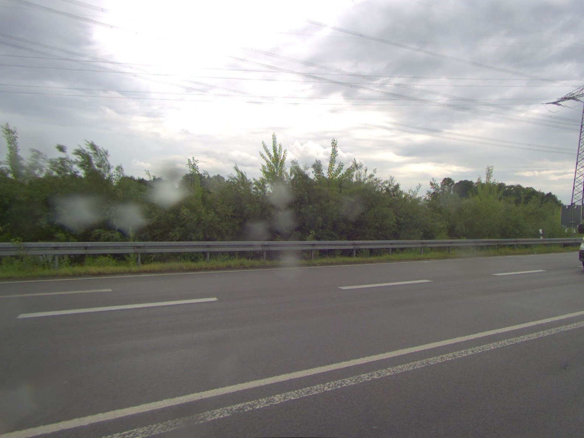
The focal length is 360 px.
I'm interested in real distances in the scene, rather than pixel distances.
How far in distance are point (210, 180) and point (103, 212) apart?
6.21m

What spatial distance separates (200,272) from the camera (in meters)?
9.74

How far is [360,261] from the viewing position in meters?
13.3

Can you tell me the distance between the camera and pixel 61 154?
48.0ft

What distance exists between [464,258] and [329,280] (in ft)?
29.3

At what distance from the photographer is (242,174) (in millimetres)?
17623

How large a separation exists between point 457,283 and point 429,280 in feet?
2.46

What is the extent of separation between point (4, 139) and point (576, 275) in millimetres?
20733

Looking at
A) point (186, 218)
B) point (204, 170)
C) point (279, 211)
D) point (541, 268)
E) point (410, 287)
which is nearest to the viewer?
point (410, 287)

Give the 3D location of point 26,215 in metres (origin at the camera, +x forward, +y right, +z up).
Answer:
(13.36, -9.71, 0.11)

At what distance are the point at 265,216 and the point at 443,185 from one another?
52.6 ft

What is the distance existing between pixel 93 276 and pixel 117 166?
7295mm

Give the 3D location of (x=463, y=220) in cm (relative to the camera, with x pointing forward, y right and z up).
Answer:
(2695, 1299, -13)

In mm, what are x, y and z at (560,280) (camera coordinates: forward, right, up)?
(9388, 7119, -1578)

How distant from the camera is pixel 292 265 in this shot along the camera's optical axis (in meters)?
11.5

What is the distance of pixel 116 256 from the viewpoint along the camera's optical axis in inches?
574

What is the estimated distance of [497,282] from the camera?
903 cm

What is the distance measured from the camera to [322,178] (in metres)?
18.2

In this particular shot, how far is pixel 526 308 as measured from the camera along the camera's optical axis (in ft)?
20.5

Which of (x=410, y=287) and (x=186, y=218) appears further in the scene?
(x=186, y=218)

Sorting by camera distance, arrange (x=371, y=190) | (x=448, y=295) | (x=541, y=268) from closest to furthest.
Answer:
(x=448, y=295), (x=541, y=268), (x=371, y=190)

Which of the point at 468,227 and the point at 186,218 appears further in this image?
the point at 468,227

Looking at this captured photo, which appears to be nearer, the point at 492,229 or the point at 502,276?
the point at 502,276
